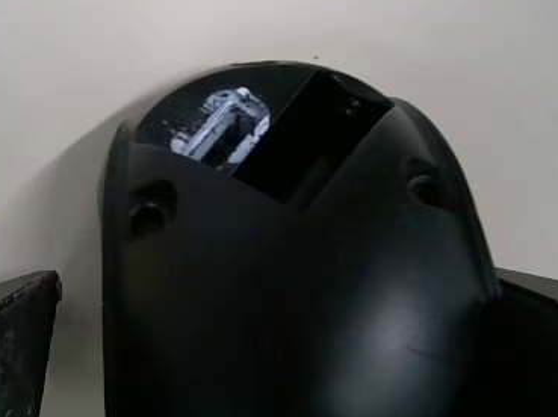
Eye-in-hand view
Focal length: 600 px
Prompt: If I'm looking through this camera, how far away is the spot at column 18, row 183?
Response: 11.6 centimetres.

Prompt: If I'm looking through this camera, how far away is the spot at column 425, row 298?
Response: 8.9 centimetres.

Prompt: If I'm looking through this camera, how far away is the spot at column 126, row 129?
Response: 10.9 centimetres.

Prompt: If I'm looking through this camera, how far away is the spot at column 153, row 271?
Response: 8.4 centimetres.

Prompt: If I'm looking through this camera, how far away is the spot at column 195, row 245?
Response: 8.8 centimetres.

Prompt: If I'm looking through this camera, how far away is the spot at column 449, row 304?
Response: 9.0 centimetres.

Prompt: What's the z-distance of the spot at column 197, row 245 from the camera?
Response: 8.8 centimetres.

